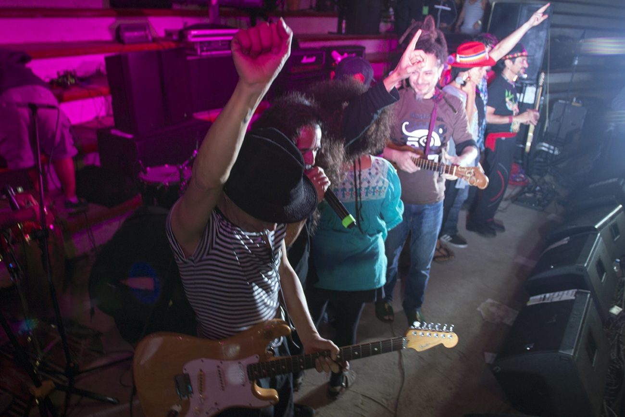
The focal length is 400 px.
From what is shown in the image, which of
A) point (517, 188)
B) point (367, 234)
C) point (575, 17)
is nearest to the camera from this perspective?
point (367, 234)

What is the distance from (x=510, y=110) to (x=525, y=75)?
106 cm

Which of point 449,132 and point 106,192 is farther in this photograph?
point 106,192

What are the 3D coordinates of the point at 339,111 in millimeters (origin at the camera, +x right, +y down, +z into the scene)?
(134, -478, 1973)

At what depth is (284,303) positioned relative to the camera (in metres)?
1.52

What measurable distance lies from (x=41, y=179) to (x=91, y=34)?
251 cm

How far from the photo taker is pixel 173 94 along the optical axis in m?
3.35

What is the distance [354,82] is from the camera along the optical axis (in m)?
2.16

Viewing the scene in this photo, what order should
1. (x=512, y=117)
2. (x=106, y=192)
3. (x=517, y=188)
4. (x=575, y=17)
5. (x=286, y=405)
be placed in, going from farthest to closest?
1. (x=575, y=17)
2. (x=517, y=188)
3. (x=512, y=117)
4. (x=106, y=192)
5. (x=286, y=405)

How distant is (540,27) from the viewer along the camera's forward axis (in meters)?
4.46

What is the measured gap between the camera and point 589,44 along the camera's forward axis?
6863 mm

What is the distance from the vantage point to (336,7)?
19.1 feet

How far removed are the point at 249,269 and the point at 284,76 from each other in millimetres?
3193

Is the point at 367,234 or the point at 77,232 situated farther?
the point at 77,232

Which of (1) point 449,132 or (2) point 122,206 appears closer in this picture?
(1) point 449,132

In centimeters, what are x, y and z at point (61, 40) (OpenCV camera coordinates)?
(-217, -145, 344)

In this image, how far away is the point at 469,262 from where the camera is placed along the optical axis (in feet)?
11.9

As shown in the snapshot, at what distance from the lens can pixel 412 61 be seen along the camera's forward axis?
2270 mm

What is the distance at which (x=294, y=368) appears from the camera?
1.43 metres

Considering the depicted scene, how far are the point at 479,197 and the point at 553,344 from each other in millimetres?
2359

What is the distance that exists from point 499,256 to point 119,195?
11.1 feet

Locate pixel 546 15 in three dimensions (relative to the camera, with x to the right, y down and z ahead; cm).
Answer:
(215, -177, 366)

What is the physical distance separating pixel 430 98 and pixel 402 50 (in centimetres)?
212
